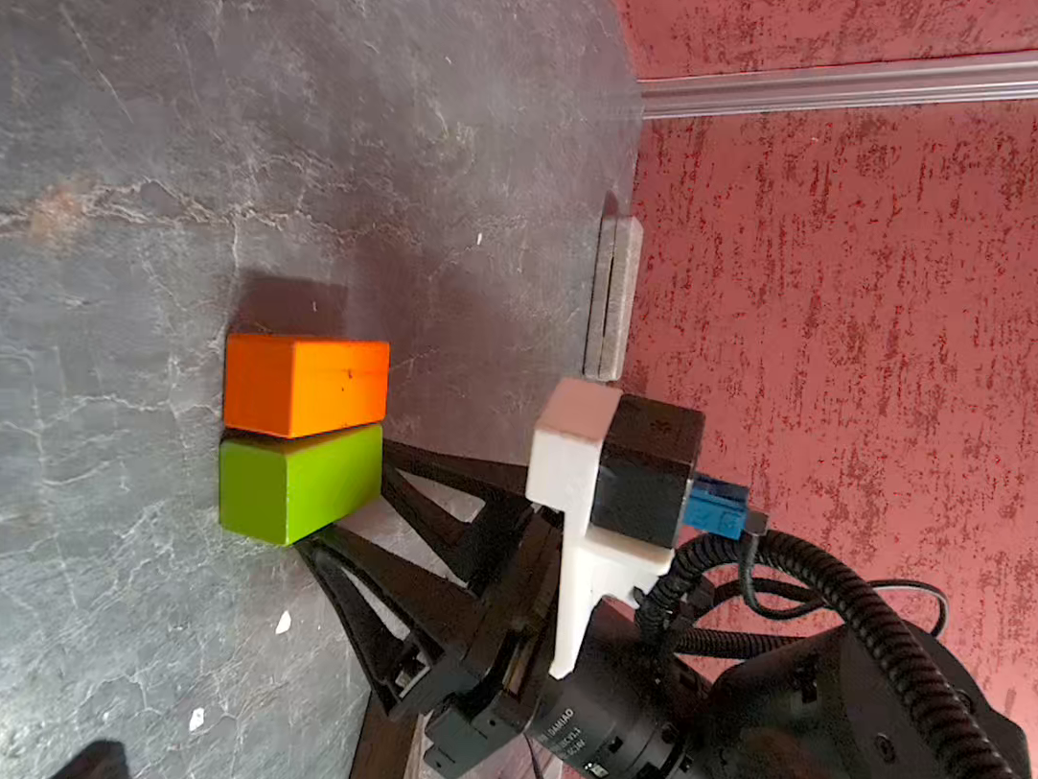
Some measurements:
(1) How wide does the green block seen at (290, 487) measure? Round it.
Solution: I'd say 3 cm.
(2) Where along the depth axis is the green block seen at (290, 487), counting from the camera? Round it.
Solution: Maybe 21 cm.
